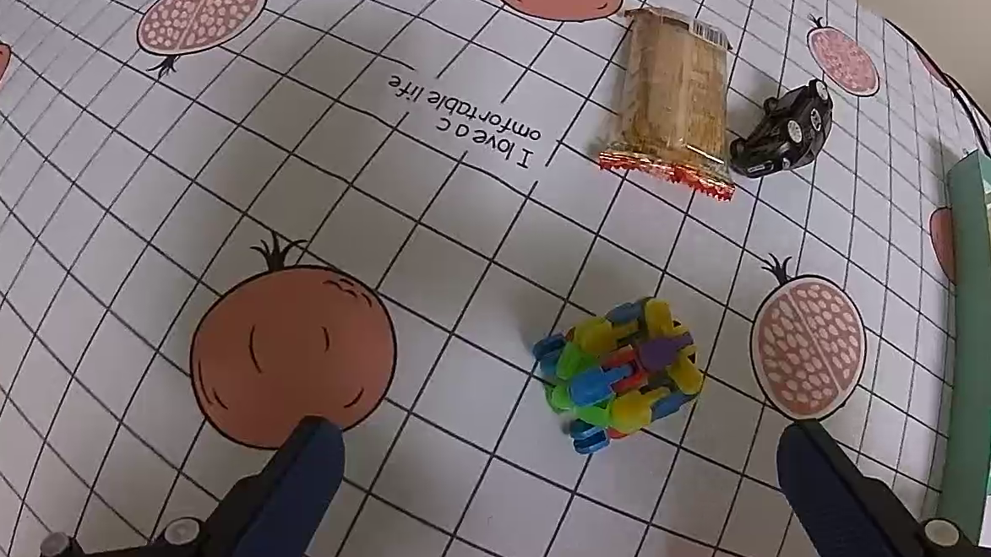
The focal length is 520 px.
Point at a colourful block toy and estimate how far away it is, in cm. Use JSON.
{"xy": [623, 370], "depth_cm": 14.1}
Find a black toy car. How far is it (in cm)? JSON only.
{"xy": [792, 134], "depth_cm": 19.4}
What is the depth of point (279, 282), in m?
0.16
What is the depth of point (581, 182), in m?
0.20
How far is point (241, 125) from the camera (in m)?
0.17
